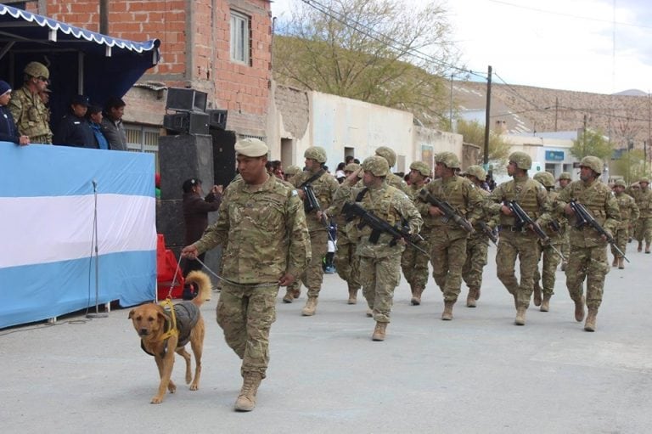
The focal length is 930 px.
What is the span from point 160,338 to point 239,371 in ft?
4.95

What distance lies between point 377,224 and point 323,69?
1231 inches

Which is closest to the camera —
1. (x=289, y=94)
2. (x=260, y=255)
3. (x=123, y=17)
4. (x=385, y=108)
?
(x=260, y=255)

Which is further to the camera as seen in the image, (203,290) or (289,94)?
(289,94)

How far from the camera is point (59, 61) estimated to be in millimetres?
13492

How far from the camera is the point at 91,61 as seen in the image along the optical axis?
44.9ft

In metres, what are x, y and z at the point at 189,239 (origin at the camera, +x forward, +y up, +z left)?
(13.36, -0.32, 1.95)

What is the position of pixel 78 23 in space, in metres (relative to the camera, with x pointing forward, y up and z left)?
(19.83, 4.12, 5.27)

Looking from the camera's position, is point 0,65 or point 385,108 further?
point 385,108

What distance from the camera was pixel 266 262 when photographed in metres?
6.77

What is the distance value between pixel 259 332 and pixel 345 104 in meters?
21.9

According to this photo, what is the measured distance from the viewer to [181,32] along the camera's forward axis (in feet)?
62.5

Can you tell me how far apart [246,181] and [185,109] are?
7509mm

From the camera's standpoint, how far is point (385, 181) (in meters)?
10.6

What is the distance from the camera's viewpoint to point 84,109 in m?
11.6

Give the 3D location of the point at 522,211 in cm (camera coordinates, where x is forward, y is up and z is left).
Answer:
(1107, 7, -234)

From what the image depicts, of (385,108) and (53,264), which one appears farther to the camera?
(385,108)

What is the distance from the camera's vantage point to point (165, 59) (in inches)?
754

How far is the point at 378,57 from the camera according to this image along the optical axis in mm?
40062

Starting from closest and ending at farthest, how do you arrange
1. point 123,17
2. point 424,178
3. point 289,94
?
1. point 424,178
2. point 123,17
3. point 289,94

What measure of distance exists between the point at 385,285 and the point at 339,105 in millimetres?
18216

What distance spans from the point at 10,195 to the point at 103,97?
15.5 feet

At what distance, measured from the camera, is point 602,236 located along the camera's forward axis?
10766 millimetres
